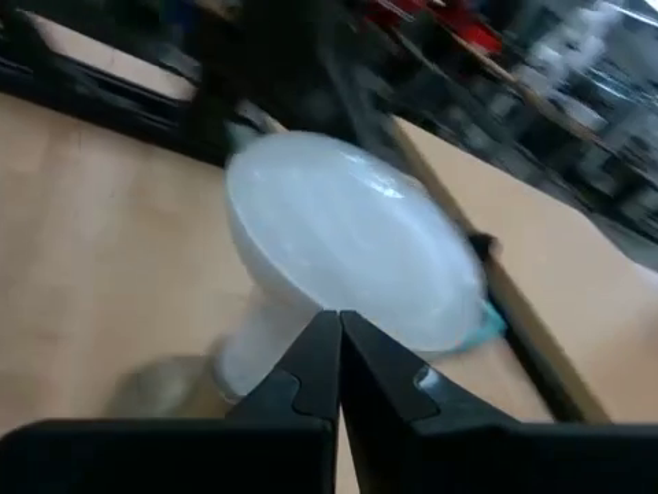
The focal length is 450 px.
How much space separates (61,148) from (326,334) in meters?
0.336

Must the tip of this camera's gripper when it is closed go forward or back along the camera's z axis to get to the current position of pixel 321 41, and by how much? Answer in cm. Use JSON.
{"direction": "forward", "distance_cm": 8.6}

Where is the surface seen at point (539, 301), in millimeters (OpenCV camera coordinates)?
(281, 73, 620)

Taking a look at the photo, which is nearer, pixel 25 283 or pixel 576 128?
pixel 25 283

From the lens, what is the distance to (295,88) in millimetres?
200

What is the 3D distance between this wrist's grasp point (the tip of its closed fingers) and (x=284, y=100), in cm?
12.9

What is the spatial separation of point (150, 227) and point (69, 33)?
0.302 meters

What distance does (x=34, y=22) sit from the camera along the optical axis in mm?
323

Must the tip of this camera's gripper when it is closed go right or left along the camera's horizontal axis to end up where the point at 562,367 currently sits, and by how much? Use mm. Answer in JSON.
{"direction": "right", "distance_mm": 268}

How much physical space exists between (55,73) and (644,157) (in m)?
5.337

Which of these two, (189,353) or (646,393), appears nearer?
(189,353)

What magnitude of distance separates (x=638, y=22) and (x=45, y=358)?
17.475 feet

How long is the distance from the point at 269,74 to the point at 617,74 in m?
5.131

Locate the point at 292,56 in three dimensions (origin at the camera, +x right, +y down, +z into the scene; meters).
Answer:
(-0.017, -0.084, 0.196)

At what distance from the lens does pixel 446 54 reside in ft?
11.620

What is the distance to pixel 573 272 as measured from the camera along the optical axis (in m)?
0.814

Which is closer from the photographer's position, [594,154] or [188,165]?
[188,165]

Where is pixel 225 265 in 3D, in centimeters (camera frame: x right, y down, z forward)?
(-8.2, 1.4, 34.4)

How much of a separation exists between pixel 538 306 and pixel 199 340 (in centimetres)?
47.9

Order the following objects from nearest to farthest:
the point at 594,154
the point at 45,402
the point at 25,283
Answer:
the point at 45,402, the point at 25,283, the point at 594,154

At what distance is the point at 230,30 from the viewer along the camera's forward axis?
0.639 ft

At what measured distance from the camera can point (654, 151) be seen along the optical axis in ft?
14.736

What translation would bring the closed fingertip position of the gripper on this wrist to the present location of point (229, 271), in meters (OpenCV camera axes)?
(-0.080, 0.000, 0.232)

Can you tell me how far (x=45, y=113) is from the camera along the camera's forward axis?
352 millimetres

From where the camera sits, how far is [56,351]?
0.727 ft

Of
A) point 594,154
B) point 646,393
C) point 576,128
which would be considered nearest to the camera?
point 646,393

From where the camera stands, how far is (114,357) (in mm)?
237
